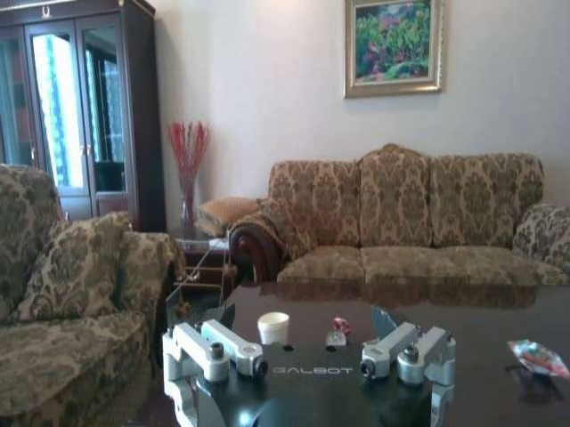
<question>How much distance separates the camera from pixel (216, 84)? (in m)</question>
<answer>2.67</answer>
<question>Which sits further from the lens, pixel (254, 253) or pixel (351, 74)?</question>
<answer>pixel (351, 74)</answer>
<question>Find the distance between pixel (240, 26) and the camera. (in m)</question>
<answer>2.58</answer>
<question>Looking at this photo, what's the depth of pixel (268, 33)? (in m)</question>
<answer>2.55</answer>
